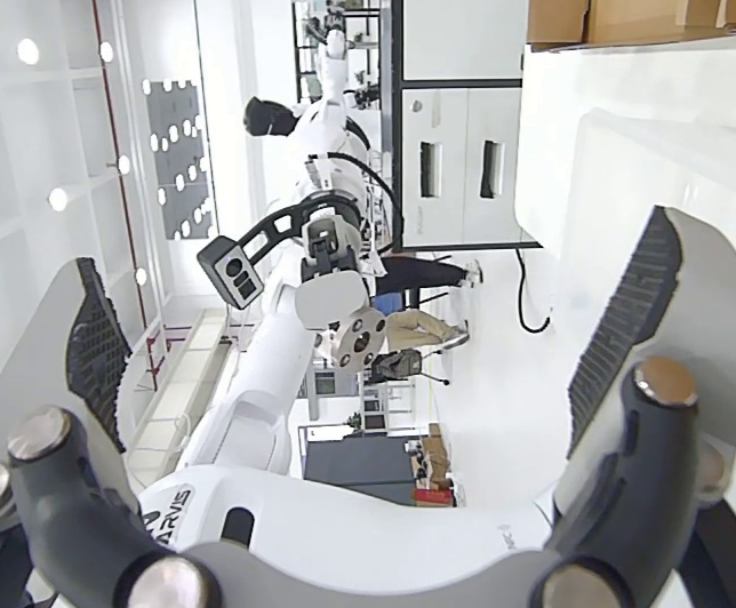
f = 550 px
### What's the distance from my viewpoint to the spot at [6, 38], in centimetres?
462.1 cm or so.

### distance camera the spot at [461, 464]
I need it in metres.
4.461 m.

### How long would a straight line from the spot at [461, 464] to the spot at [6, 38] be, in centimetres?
I'd say 534.4 cm.

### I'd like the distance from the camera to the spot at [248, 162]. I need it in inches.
The camera is 257.9 in from the spot at [248, 162].

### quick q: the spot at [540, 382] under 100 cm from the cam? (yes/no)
No.

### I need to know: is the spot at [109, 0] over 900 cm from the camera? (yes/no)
No.

